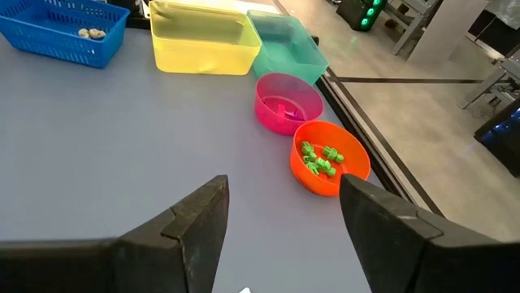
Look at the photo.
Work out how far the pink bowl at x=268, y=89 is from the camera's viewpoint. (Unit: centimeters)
47.1

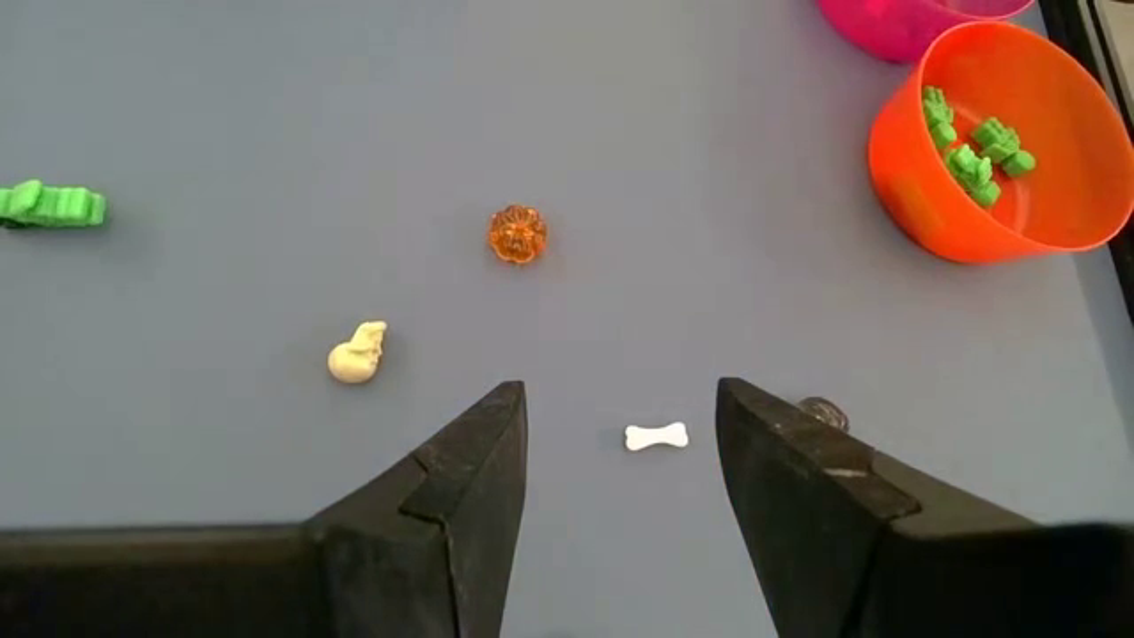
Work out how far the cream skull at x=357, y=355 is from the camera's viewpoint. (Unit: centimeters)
19.8

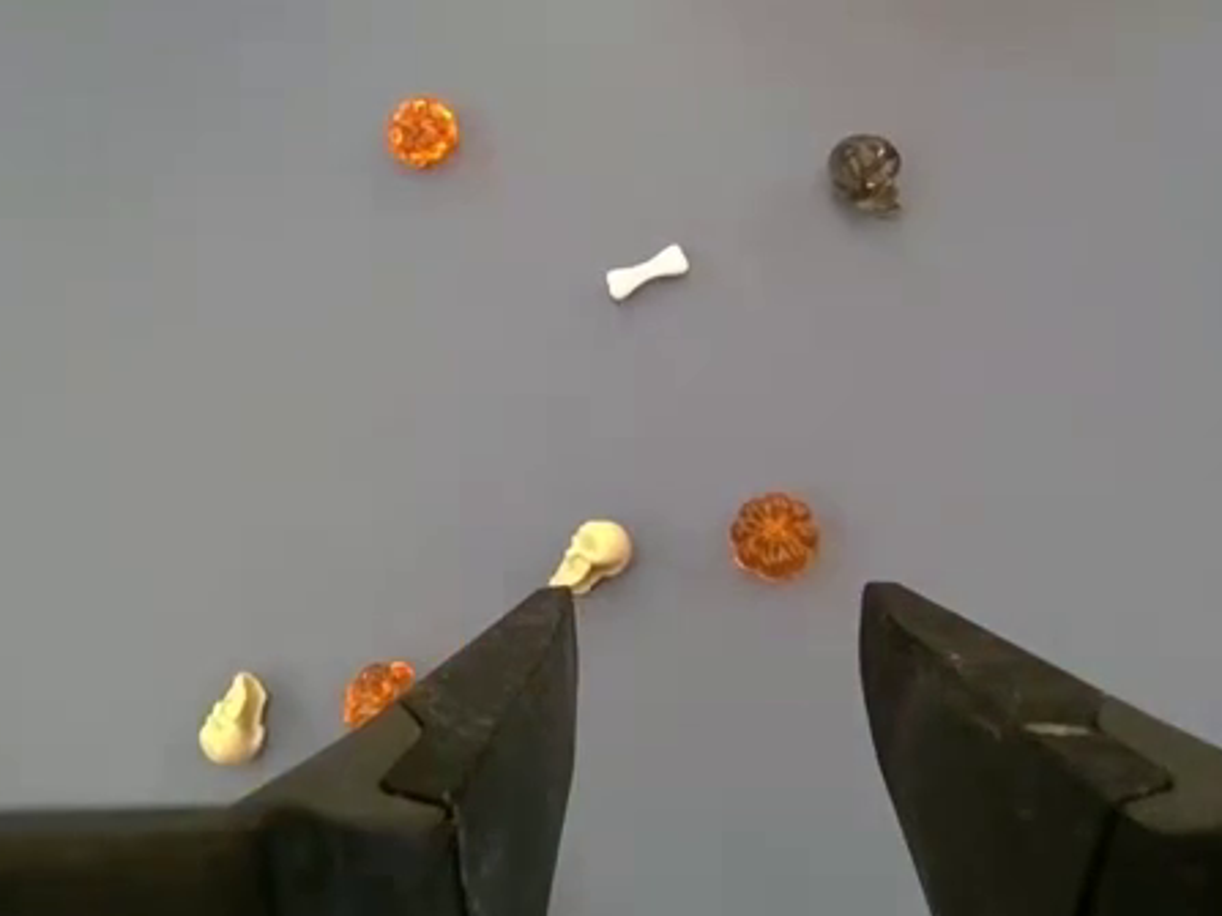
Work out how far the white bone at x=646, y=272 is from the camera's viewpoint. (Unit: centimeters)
26.8

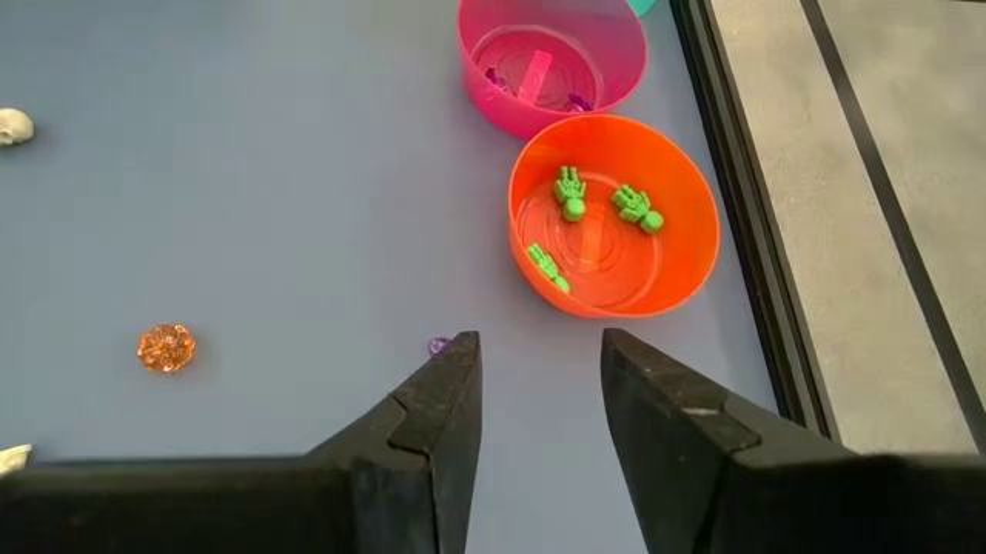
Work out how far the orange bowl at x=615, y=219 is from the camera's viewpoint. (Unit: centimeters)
31.1

